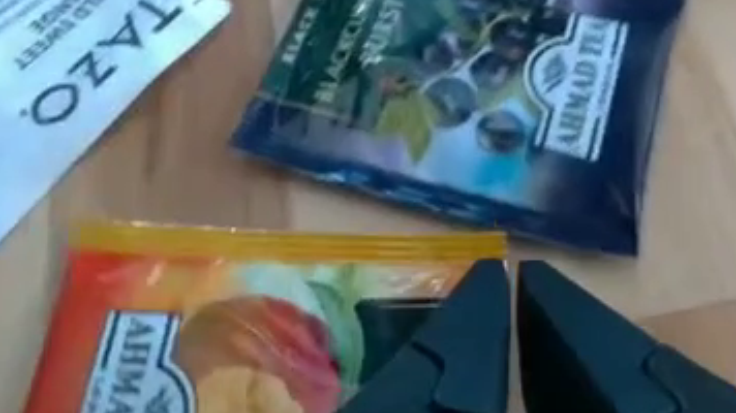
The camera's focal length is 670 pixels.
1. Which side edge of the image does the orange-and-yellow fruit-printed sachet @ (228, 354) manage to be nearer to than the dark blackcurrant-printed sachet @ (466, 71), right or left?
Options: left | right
left
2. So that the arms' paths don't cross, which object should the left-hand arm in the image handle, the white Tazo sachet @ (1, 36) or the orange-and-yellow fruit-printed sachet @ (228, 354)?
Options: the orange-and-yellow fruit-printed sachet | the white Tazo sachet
the white Tazo sachet
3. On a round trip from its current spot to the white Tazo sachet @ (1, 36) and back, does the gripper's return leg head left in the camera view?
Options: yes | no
no
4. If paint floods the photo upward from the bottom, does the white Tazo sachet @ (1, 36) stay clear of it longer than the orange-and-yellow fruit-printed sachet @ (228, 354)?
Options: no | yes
yes
